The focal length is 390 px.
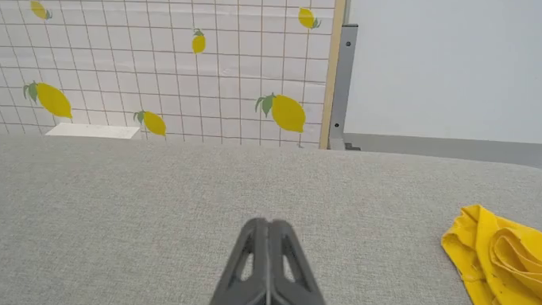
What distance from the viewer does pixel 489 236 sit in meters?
0.29

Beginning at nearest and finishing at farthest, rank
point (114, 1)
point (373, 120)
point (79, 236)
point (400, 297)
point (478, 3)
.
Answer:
point (400, 297), point (79, 236), point (114, 1), point (478, 3), point (373, 120)

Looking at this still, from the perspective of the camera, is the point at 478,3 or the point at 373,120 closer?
the point at 478,3

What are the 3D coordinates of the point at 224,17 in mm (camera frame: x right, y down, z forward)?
(-99, -281, 856)

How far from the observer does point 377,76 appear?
1061 millimetres

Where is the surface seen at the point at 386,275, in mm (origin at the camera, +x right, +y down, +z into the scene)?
(81, 87, 272)

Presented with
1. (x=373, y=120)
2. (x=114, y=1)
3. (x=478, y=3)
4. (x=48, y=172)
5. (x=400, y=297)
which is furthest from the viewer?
(x=373, y=120)

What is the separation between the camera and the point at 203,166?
40.6cm

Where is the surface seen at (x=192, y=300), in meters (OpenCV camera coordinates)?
(-0.050, 0.096, 0.243)

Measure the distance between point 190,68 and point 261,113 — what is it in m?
0.19

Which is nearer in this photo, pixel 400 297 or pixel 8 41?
pixel 400 297

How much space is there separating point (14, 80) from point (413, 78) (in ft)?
3.31

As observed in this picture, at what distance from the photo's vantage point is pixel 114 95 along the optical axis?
958 mm

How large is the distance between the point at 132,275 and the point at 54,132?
863mm

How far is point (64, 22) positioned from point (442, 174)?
2.785 feet

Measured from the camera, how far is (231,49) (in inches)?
34.95

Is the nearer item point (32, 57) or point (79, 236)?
point (79, 236)

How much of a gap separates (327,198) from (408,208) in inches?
2.81

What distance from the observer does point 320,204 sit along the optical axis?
1.142 feet

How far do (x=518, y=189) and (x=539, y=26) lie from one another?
77.4cm

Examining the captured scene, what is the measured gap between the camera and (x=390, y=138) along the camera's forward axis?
3.767 ft

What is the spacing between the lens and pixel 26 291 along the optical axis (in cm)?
24.1

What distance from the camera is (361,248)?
296 mm
